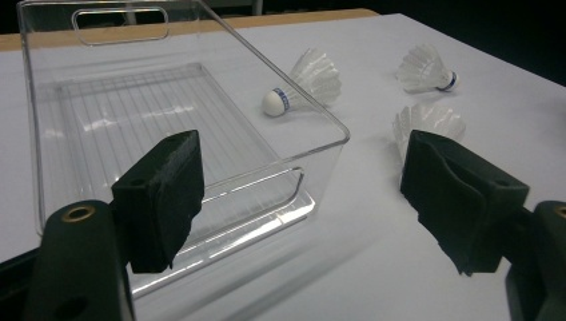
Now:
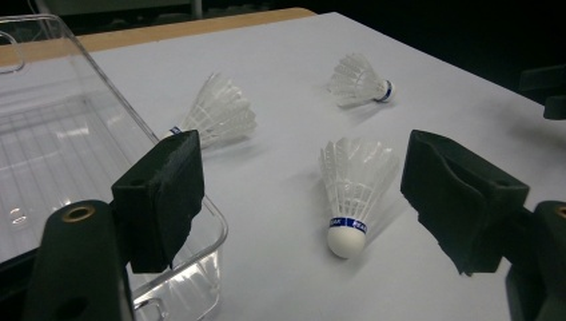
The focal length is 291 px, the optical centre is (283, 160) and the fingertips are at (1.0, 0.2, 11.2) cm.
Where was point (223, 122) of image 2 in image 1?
[316, 87]
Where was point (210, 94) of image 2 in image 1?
[307, 64]
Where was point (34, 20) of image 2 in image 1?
[182, 1]
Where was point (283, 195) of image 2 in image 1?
[360, 150]
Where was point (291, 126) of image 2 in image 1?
[364, 101]
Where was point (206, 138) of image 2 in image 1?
[297, 100]
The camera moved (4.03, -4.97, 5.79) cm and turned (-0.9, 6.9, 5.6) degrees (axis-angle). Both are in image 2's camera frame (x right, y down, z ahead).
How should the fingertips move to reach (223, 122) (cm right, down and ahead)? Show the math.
In image 1: (316, 87)
Lens distortion: small
Corrected for the turn = (316, 87) rotated by (0.9, -6.9, -5.6) degrees = (273, 81)
Disparity in x = 273 - 223 = 50 px
Pixels from centre = 273 - 283 = -10 px
Depth = (focal length · move right - pixels from centre · move ahead) / disparity = (291 · 4.03 - (-10) · 5.79) / 50 = (1172.73 - (-57.9)) / 50 = 1230.63 / 50 = 24.6 cm
Right of the camera = (x - centre x) · depth / focal length = (223 - 283) · 24.6 / 291 = -5.1 cm
Down from the camera = (y - centre y) · depth / focal length = (122 - 160) · 24.6 / 291 = -3.2 cm
From the fingertips = (right, down, depth) - fingertips = (-5.1, -3.2, 24.6) - (1.0, 0.2, 11.2) = (-6.1, -3.4, 13.4) cm
Between the fingers? no
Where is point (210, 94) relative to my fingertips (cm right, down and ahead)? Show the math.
In image 1: (307, 64)
Lens distortion: small
Corrected for the turn = (307, 64) rotated by (0.9, -6.9, -5.6) degrees = (262, 59)
Disparity in x = 262 - 210 = 52 px
Pixels from centre = 262 - 283 = -21 px
Depth = (focal length · move right - pixels from centre · move ahead) / disparity = (291 · 4.03 - (-21) · 5.79) / 52 = (1172.73 - (-121.59)) / 52 = 1294.32 / 52 = 24.9 cm
Right of the camera = (x - centre x) · depth / focal length = (210 - 283) · 24.9 / 291 = -6.2 cm
Down from the camera = (y - centre y) · depth / focal length = (94 - 160) · 24.9 / 291 = -5.6 cm
From the fingertips = (right, down, depth) - fingertips = (-6.2, -5.6, 24.9) - (1.0, 0.2, 11.2) = (-7.2, -5.8, 13.7) cm
Between the fingers? no
